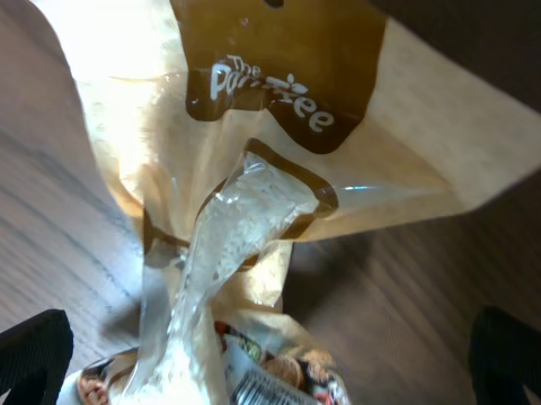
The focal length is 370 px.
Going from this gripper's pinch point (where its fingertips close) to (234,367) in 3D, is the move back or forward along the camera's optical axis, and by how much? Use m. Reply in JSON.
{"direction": "back", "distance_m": 0.030}

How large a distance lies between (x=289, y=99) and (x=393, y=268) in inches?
4.02

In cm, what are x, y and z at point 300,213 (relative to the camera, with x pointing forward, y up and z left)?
(12.4, -0.4, -1.0)

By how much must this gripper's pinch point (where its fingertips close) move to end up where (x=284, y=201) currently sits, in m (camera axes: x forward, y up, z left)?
(0.026, 0.034, -0.012)

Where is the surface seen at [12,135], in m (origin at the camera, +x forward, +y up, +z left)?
(0.161, 0.031, 0.120)

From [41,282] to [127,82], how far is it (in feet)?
0.362

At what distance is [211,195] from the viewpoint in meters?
0.123

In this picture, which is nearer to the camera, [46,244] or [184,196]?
[184,196]

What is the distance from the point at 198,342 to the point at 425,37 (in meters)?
0.155

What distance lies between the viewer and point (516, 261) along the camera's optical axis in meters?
0.183

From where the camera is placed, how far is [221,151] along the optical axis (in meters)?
0.128

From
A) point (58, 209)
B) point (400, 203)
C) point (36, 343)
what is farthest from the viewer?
point (58, 209)

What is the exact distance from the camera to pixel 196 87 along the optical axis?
0.446ft

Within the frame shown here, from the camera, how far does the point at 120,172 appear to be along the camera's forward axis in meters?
0.136

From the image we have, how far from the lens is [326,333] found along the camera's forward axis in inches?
7.30

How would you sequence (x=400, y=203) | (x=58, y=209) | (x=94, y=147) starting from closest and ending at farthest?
(x=400, y=203)
(x=94, y=147)
(x=58, y=209)

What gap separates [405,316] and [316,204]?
0.329ft

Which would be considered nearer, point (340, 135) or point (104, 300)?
point (340, 135)

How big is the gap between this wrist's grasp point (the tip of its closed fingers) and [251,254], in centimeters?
4.3

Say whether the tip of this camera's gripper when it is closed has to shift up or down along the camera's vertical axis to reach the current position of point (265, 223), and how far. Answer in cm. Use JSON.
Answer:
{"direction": "up", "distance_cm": 2.7}

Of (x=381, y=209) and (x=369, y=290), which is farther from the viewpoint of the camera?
(x=369, y=290)

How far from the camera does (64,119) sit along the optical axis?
0.526 feet

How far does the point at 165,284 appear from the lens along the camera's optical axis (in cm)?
12.9

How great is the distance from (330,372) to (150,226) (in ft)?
0.261

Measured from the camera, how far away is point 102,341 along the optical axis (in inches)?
7.12

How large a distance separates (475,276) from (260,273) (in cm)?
10.8

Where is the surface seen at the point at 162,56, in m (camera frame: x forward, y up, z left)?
(0.135, 0.055, 0.041)
